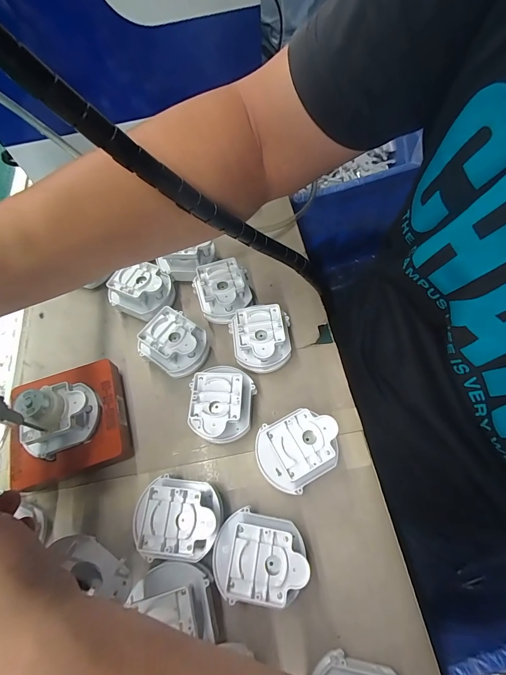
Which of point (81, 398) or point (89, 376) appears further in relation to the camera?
point (89, 376)

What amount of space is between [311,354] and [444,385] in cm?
13.8

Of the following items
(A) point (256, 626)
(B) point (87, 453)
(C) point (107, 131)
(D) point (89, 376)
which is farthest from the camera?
(D) point (89, 376)

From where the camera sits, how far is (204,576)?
9.76 inches

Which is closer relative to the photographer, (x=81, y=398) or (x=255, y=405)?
(x=81, y=398)

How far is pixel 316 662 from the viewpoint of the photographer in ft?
0.770

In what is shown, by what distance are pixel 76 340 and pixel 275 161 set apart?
0.287 meters

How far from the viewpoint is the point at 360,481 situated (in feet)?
0.965

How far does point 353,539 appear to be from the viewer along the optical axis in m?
0.278

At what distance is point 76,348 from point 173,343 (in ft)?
0.451

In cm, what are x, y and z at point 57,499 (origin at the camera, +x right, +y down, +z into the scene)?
(-18.1, 15.1, 30.1)

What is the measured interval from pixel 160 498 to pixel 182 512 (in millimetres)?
20

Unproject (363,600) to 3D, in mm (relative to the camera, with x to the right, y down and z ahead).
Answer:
(88, 209, 258)

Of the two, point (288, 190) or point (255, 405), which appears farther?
point (255, 405)

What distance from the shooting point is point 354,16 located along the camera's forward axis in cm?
18.1

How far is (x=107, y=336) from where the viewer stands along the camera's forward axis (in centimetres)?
37.6

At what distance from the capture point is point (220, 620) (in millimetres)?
252

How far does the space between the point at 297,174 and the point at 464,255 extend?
0.147 m

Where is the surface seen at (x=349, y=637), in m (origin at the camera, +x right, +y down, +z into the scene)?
(0.073, 0.228, 0.247)

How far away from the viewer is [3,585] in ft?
0.481

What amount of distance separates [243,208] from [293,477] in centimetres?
22.0

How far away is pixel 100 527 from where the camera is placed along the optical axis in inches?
11.35

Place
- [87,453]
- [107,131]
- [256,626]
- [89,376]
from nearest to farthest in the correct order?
1. [107,131]
2. [256,626]
3. [87,453]
4. [89,376]
